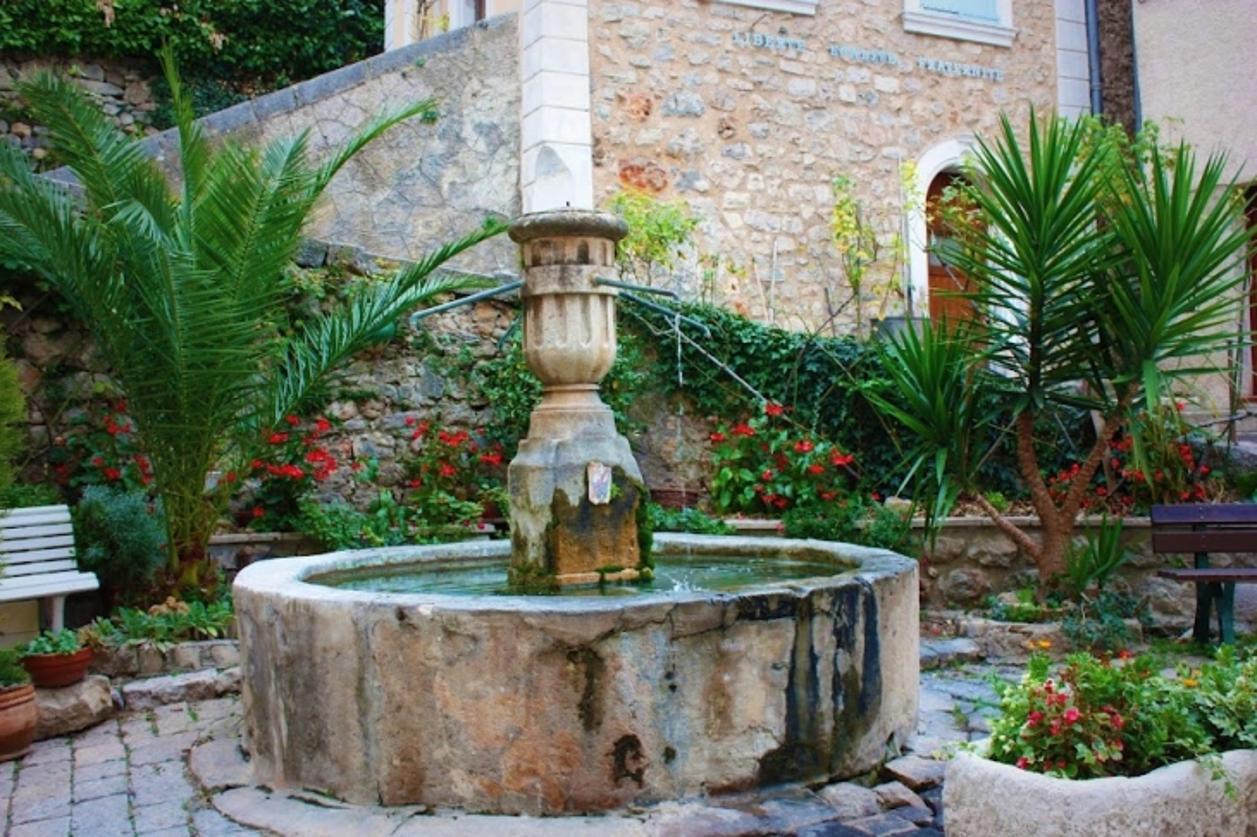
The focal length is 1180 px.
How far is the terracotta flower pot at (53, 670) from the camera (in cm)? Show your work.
Edge pixels: (24, 666), (93, 657)
Real size ≈ 28.2 cm
Size in pixels = √((93 − 24)² + (666 − 657)²) = 70 px
Depth = focal length × real size ÷ size in pixels = 1180 × 28.2 ÷ 70 = 475.4 cm
